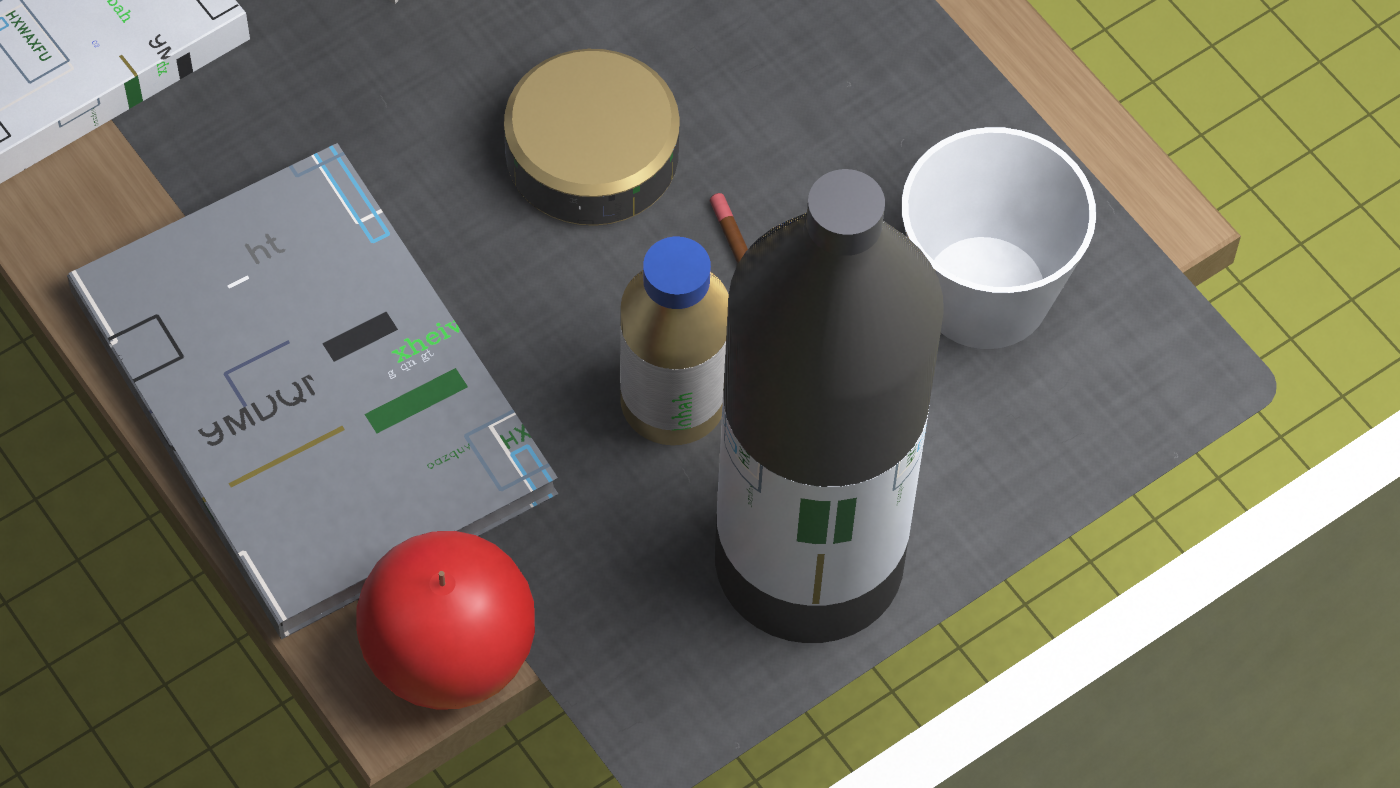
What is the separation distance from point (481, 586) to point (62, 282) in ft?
0.967

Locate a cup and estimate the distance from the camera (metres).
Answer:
[998, 229], 1.779 metres

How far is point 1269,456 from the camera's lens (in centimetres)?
253.8

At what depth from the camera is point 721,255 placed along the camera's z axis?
1.781m

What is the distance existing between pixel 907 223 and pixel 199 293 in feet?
1.108

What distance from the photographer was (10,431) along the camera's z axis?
252.8cm

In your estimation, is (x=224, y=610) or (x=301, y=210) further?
(x=224, y=610)

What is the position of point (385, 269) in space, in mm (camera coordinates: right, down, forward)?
(-150, -59, 1754)

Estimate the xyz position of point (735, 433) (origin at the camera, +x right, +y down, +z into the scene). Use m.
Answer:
(0.015, 0.017, 1.555)

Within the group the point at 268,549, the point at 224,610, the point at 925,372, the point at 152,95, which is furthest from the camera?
the point at 224,610

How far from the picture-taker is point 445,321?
5.711 ft

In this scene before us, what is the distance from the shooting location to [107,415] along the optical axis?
173.3 centimetres

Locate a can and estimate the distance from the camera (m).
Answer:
(591,136), 1.771 m

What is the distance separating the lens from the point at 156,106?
1816 mm

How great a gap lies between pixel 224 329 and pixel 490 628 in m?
0.226

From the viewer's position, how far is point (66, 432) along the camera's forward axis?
252.8 cm

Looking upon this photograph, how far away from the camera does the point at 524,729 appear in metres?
2.428

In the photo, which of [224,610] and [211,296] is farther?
[224,610]

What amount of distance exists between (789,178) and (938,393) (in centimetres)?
13.8
